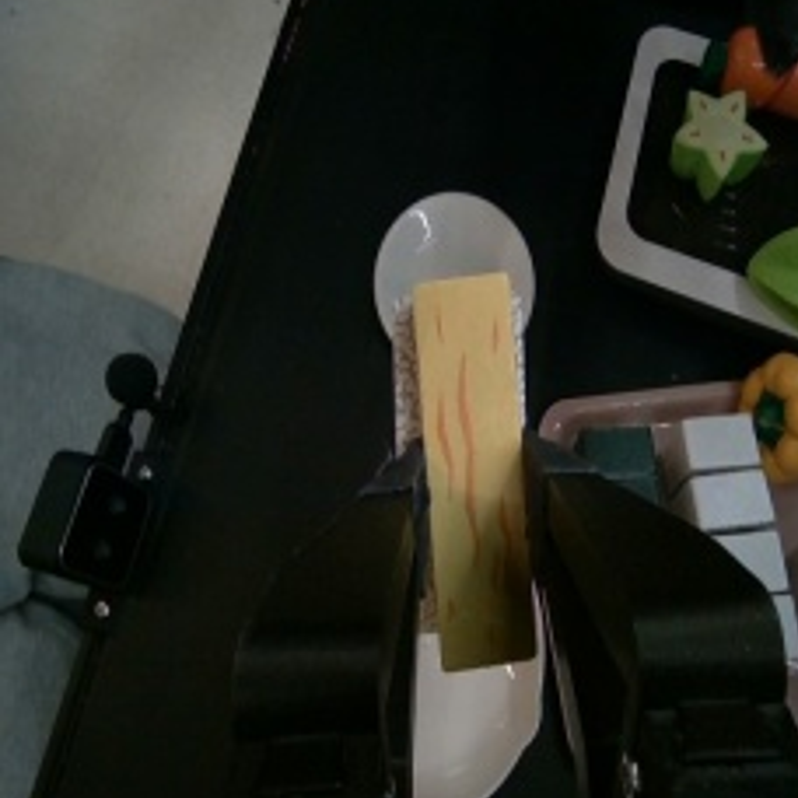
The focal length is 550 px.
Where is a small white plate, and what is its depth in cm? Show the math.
Pixel: (442, 236)
Opposite edges: (377, 266), (531, 258)
Apparent size = √((531 − 377)² + (266 − 258)²) = 154 px
Real size ≈ 9.6 cm
Distance = focal length × real size / apparent size = 550 × 9.6 / 154 = 34.3 cm
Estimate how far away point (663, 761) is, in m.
0.07
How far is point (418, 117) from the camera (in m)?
0.39
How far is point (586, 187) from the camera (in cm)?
36.8
